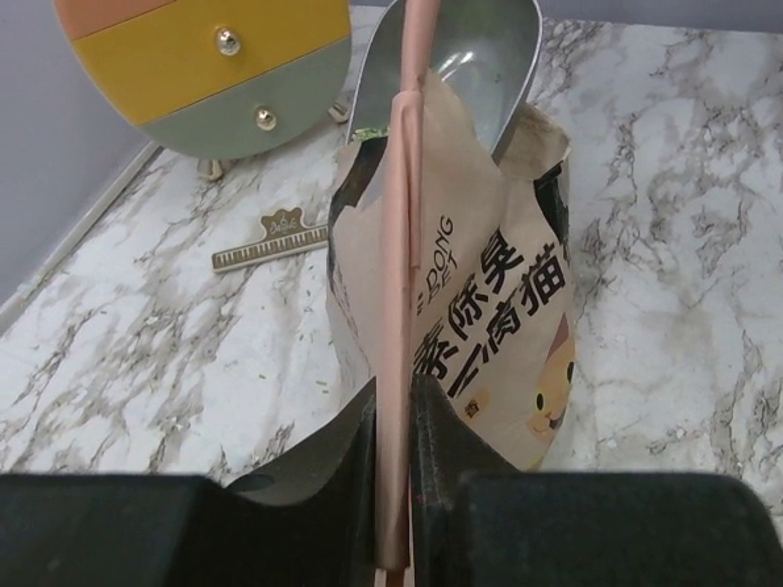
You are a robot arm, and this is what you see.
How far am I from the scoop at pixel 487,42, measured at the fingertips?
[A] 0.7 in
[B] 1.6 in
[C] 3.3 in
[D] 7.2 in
[D]

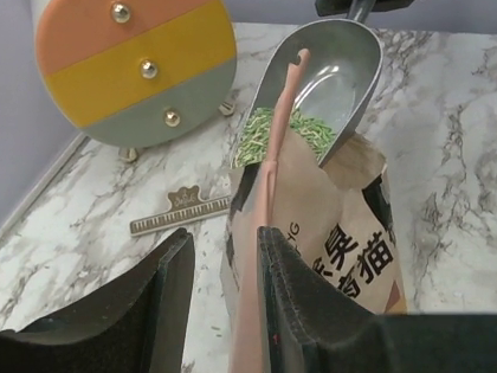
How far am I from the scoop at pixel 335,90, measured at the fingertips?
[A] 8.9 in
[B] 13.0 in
[A]

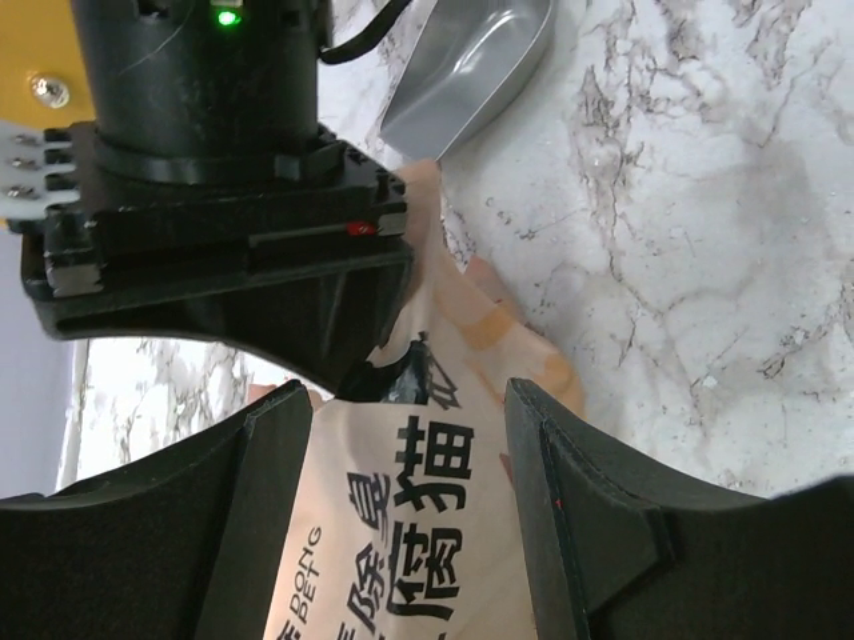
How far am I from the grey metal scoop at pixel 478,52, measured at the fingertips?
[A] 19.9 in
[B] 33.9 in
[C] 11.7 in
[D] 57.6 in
[C]

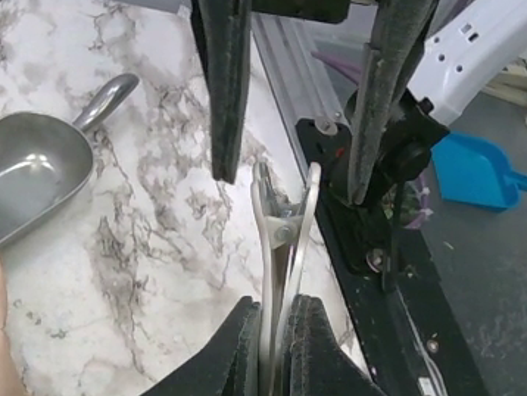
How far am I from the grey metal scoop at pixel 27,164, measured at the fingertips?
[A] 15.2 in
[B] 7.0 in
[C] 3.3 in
[A]

